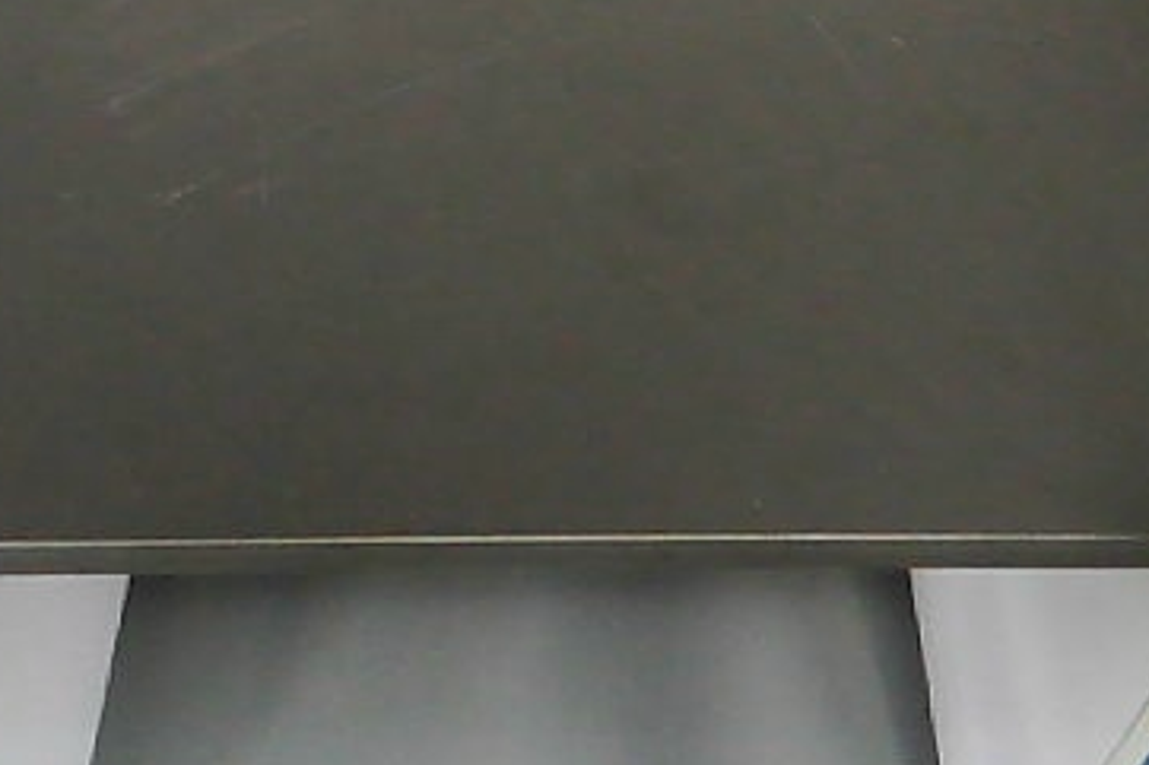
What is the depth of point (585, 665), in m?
1.368
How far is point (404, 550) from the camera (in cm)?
58.1
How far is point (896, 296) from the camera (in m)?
0.650
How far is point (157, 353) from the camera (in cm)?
62.9
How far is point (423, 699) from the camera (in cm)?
134.0
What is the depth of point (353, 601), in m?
1.401
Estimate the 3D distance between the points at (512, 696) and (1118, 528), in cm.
85.6
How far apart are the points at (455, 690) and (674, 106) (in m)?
0.782
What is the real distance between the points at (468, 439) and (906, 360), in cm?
17.7
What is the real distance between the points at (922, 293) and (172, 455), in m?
0.308
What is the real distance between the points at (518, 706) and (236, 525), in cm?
81.6
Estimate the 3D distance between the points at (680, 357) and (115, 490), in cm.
22.5
